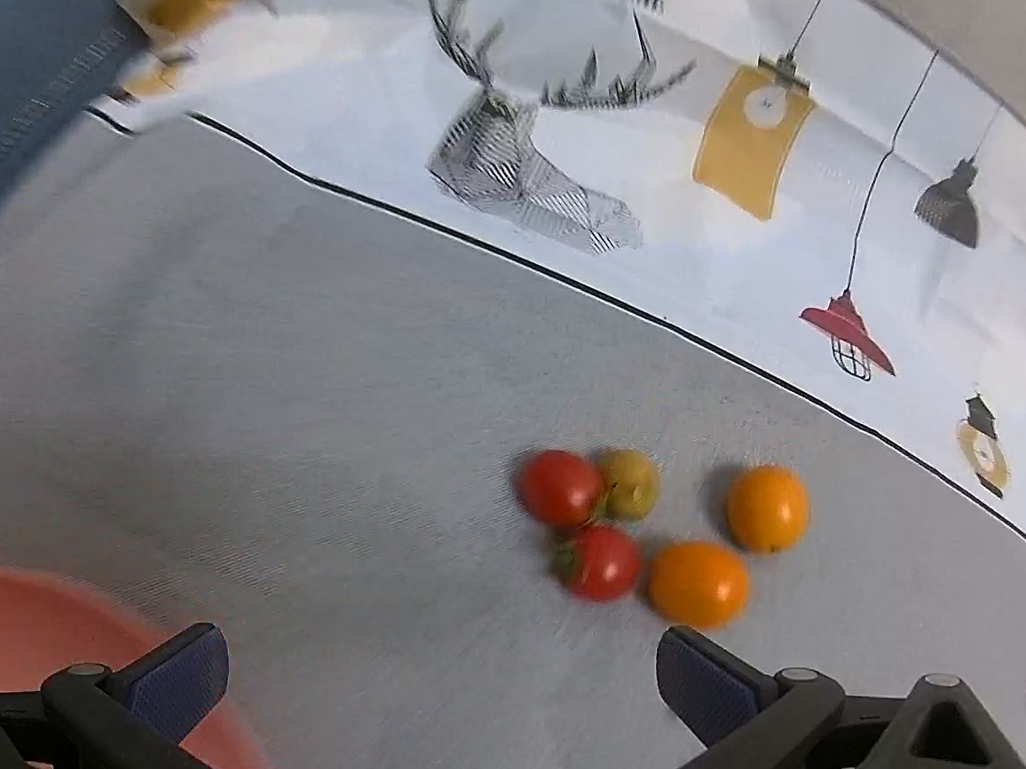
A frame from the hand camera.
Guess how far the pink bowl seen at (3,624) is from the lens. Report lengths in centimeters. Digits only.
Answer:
18.4
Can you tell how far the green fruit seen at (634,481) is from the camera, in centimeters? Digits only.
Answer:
26.1
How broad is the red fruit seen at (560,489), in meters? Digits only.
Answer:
0.034
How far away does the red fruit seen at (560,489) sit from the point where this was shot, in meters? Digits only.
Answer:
0.257
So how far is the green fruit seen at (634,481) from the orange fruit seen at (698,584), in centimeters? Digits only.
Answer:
5.0
